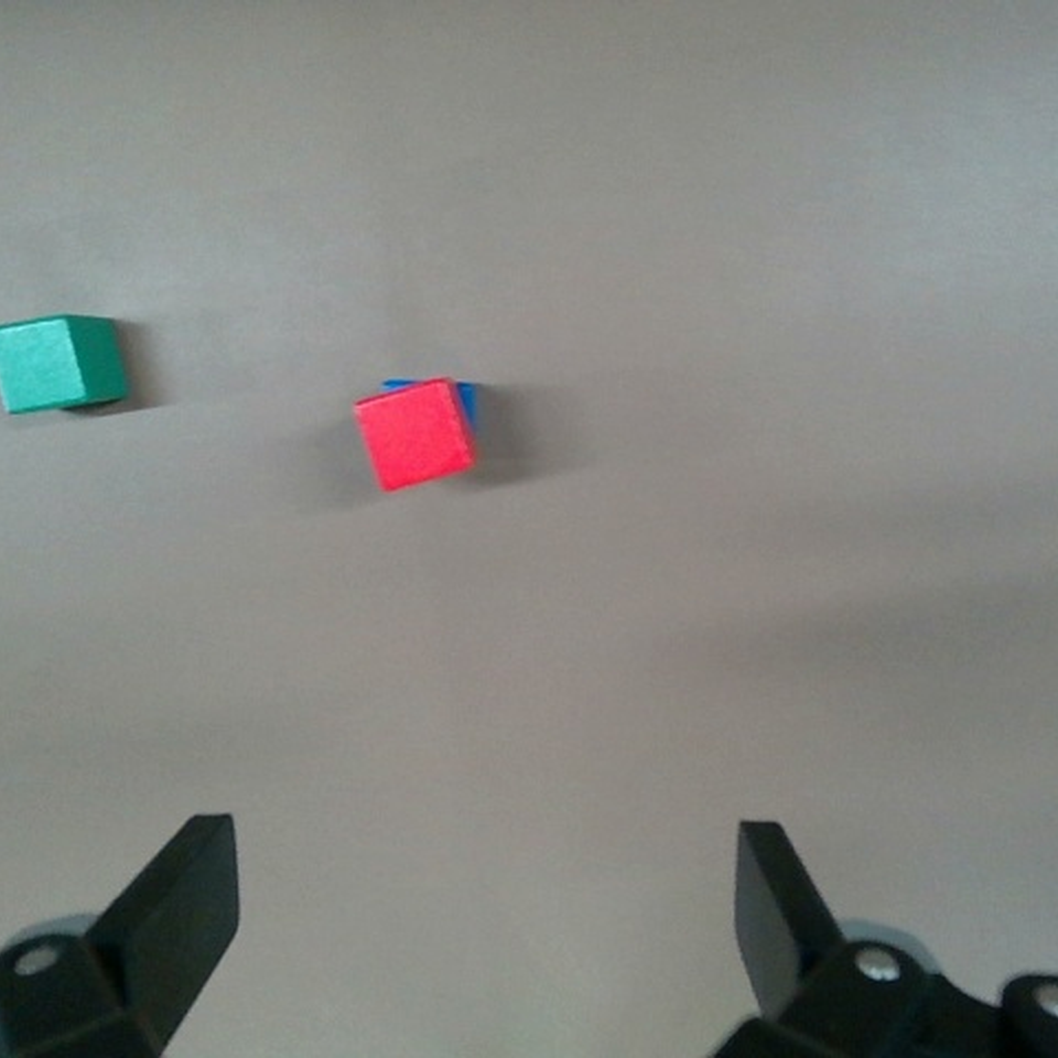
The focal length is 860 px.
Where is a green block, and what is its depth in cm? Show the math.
Pixel: (54, 362)
Opposite edges: (50, 319), (63, 406)
Size in pixels = √((63 - 50)² + (406 - 319)²) = 88 px
True size ≈ 5.0 cm
Distance from the camera = focal length · true size / size in pixels = 860 · 5.0 / 88 = 48.9 cm
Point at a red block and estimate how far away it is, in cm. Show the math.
Pixel: (417, 430)
Opposite edges: (366, 448), (466, 419)
Size in pixels = √((466 - 366)² + (448 - 419)²) = 104 px
True size ≈ 5.5 cm
Distance from the camera = focal length · true size / size in pixels = 860 · 5.5 / 104 = 45.5 cm
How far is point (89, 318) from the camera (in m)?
0.51
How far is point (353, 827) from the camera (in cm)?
56.5
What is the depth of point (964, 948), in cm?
56.9
